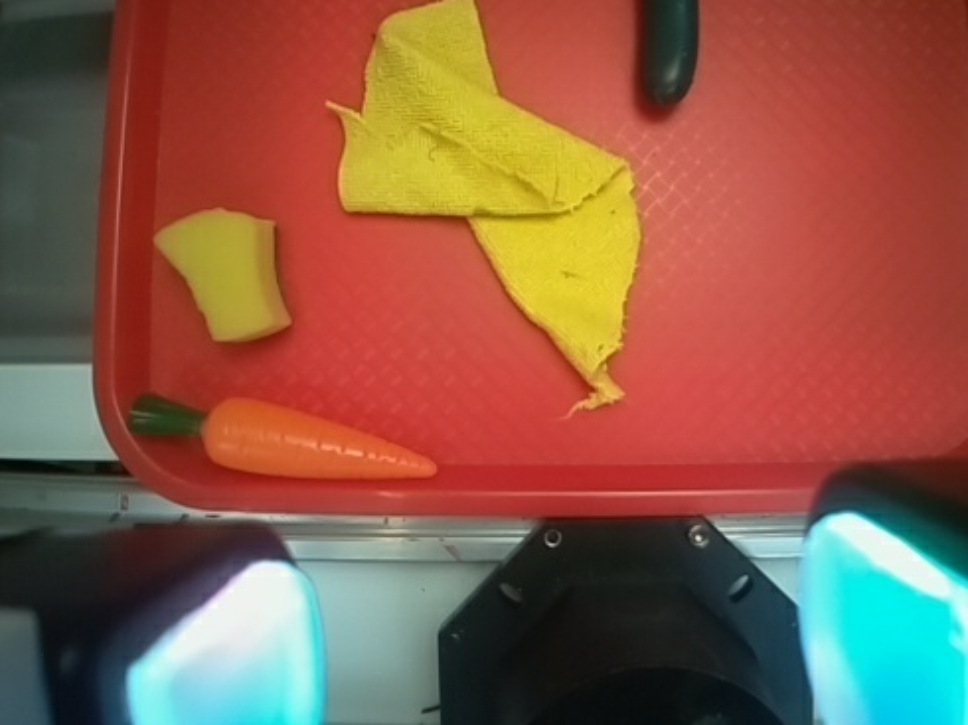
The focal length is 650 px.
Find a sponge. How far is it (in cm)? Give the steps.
Pixel: (224, 273)
Edges: (211, 211), (231, 340)
Size in the image = sqrt((231 - 211)**2 + (340 - 211)**2) = 131 px
True size ~ 5.9 cm
Distance = focal length * true size / size in the image = 650 * 5.9 / 131 = 29.3 cm
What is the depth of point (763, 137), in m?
0.32
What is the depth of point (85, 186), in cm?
31.0
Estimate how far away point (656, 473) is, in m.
0.29
